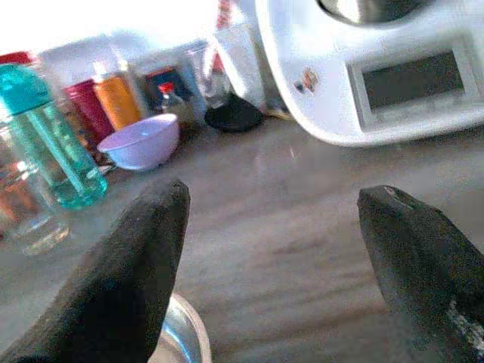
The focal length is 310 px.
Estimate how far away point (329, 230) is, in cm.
24.6
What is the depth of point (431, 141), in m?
0.31
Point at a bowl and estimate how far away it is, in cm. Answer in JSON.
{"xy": [145, 144], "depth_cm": 45.4}
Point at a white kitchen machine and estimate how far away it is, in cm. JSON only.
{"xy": [370, 72], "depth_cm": 30.9}
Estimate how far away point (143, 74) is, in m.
0.56
